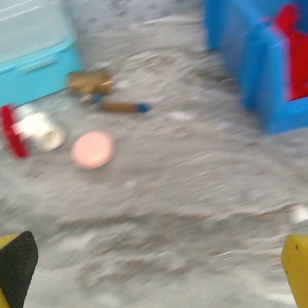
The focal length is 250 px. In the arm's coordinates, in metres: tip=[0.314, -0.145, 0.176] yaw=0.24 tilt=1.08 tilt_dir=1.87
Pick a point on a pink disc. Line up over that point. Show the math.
Pink disc: pixel (93, 148)
Going straight down, the gripper lands at: (176, 299)
Gap right in the picture ≈ -0.090 m
Gap up in the picture ≈ 0.156 m
Picture right, in the arm's axes = (cos(yaw), sin(yaw)) = (cos(0.24), sin(0.24)) = (0.971, 0.238)
Picture up, in the arm's axes = (-sin(yaw), cos(yaw)) = (-0.238, 0.971)
Move = gap right * picture right + gap up * picture up = -0.090 * (0.971, 0.238) + 0.156 * (-0.238, 0.971) = (-0.125, 0.130) m
New position = tip + move = (0.314, -0.145) + (-0.125, 0.130) = (0.189, -0.015) m
Length of the move = sqrt((-0.125)^2 + 0.130^2) = 0.180 m
Lined up to begin with (within 0.02 m)? 0.180 >= 0.02, so no
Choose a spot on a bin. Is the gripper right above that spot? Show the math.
Bin: pixel (278, 111)
Going straight down, the gripper lands at: (176, 299)
Gap right in the picture ≈ 0.110 m
Gap up in the picture ≈ 0.150 m
Picture right, in the arm's axes = (cos(yaw), sin(yaw)) = (cos(0.24), sin(0.24)) = (0.971, 0.238)
Picture up, in the arm's axes = (-sin(yaw), cos(yaw)) = (-0.238, 0.971)
Move = gap right * picture right + gap up * picture up = 0.110 * (0.971, 0.238) + 0.150 * (-0.238, 0.971) = (0.071, 0.172) m
New position = tip + move = (0.314, -0.145) + (0.071, 0.172) = (0.385, 0.027) m
Length of the move = sqrt(0.071^2 + 0.172^2) = 0.186 m
Lined up (within 0.02 m)? 0.186 >= 0.02, so no
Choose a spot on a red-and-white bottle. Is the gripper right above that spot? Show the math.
Red-and-white bottle: pixel (31, 128)
Going straight down, the gripper lands at: (176, 299)
Gap right in the picture ≈ -0.168 m
Gap up in the picture ≈ 0.182 m
Picture right, in the arm's axes = (cos(yaw), sin(yaw)) = (cos(0.24), sin(0.24)) = (0.971, 0.238)
Picture up, in the arm's axes = (-sin(yaw), cos(yaw)) = (-0.238, 0.971)
Move = gap right * picture right + gap up * picture up = -0.168 * (0.971, 0.238) + 0.182 * (-0.238, 0.971) = (-0.206, 0.137) m
New position = tip + move = (0.314, -0.145) + (-0.206, 0.137) = (0.108, -0.008) m
Length of the move = sqrt((-0.206)^2 + 0.137^2) = 0.247 m
Lined up (within 0.02 m)? 0.247 >= 0.02, so no
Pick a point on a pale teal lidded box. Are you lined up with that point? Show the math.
Pale teal lidded box: pixel (2, 71)
Going straight down, the gripper lands at: (176, 299)
Gap right in the picture ≈ -0.211 m
Gap up in the picture ≈ 0.256 m
Picture right, in the arm's axes = (cos(yaw), sin(yaw)) = (cos(0.24), sin(0.24)) = (0.971, 0.238)
Picture up, in the arm's axes = (-sin(yaw), cos(yaw)) = (-0.238, 0.971)
Move = gap right * picture right + gap up * picture up = -0.211 * (0.971, 0.238) + 0.256 * (-0.238, 0.971) = (-0.266, 0.198) m
New position = tip + move = (0.314, -0.145) + (-0.266, 0.198) = (0.048, 0.053) m
Length of the move = sqrt((-0.266)^2 + 0.198^2) = 0.332 m
Lined up (within 0.02 m)? 0.332 >= 0.02, so no
